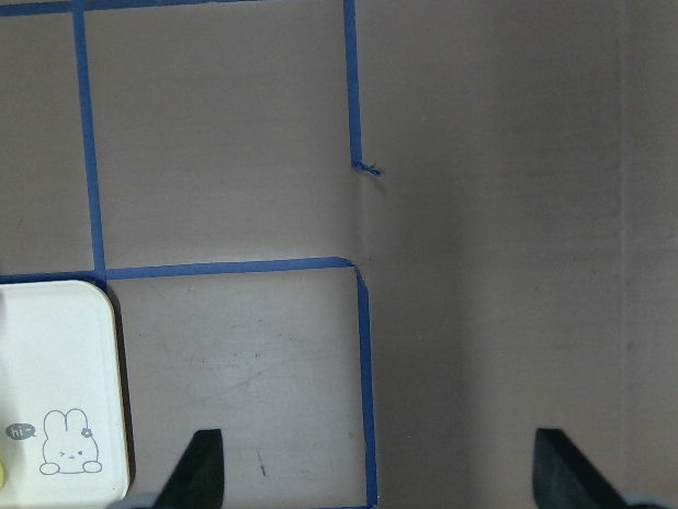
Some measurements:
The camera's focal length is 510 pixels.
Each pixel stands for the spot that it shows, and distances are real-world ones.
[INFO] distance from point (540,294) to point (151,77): 40.3 centimeters
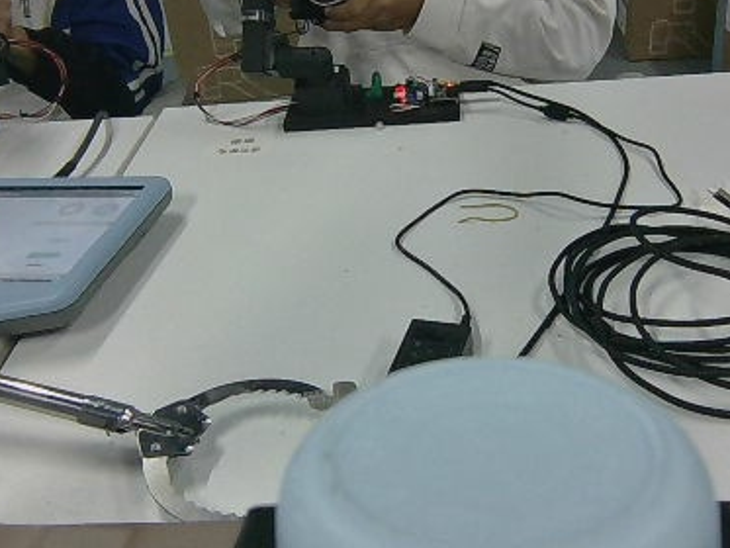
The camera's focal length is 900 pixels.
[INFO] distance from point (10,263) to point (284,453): 32.4 centimeters
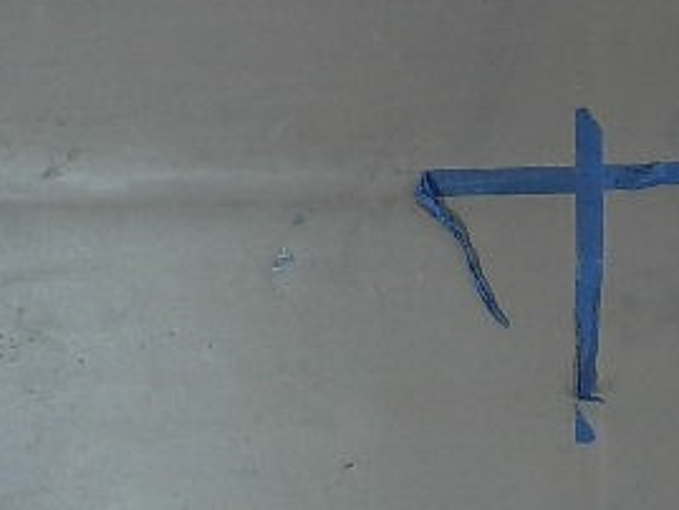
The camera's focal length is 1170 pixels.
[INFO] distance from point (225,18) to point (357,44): 5.1 centimeters
